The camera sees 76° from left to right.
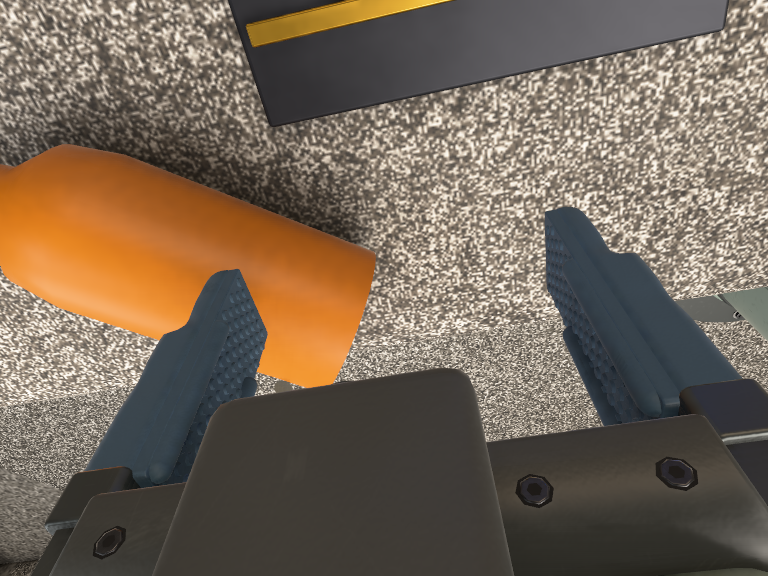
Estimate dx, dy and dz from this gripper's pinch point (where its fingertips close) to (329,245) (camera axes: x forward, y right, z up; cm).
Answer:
(4.4, -2.6, 1.4)

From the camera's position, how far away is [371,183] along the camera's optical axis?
0.223m

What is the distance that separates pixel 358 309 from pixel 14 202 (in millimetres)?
126

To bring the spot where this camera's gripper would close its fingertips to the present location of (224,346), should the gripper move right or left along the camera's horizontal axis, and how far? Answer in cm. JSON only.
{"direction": "left", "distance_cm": 4.7}

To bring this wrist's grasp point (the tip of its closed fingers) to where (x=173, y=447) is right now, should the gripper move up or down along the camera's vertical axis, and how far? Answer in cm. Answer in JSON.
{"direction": "down", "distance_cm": 3.6}

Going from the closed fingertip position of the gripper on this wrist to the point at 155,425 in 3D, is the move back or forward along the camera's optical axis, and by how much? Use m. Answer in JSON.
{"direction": "back", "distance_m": 0.054}

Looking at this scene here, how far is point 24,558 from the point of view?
1918 millimetres

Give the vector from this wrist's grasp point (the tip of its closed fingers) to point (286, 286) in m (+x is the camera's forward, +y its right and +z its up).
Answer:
(0.028, -0.041, -0.003)

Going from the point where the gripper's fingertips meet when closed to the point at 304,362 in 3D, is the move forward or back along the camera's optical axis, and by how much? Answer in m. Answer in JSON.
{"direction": "forward", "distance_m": 0.036}

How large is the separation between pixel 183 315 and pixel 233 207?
4.7 cm

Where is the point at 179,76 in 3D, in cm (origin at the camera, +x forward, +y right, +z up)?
(19.7, -8.2, 8.5)

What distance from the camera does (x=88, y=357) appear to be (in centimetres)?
28.2

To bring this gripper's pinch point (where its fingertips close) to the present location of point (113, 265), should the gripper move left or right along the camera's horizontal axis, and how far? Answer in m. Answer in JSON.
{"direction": "left", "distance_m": 0.100}

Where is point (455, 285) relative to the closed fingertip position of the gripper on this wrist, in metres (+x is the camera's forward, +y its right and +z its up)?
(0.096, 0.034, -0.002)

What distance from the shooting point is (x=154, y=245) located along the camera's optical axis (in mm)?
176

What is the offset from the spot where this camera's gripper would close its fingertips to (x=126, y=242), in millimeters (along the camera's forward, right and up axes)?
(16, -95, 13)

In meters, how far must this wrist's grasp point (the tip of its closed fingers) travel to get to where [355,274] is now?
0.042

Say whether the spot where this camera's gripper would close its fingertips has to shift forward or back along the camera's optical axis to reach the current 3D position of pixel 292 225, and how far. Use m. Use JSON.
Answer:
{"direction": "forward", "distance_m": 0.046}

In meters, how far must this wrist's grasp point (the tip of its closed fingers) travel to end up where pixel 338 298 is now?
0.040

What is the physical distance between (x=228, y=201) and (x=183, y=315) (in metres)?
0.049
